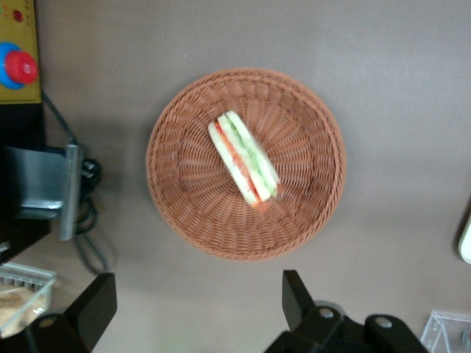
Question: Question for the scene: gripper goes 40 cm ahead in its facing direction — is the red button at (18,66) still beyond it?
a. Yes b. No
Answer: b

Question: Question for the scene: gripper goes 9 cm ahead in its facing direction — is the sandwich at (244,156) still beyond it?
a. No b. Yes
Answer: b

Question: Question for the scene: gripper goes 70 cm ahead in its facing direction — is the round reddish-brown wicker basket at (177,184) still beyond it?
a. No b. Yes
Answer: a

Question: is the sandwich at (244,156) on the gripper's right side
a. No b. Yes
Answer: b

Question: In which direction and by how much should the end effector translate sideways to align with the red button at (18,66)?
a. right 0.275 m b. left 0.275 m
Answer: b

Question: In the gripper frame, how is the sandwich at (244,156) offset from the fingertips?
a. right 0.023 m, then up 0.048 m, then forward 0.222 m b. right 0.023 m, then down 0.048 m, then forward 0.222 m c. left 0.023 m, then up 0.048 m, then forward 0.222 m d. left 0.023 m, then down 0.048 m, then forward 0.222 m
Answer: a

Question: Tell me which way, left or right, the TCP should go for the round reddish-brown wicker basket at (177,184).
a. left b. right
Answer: a

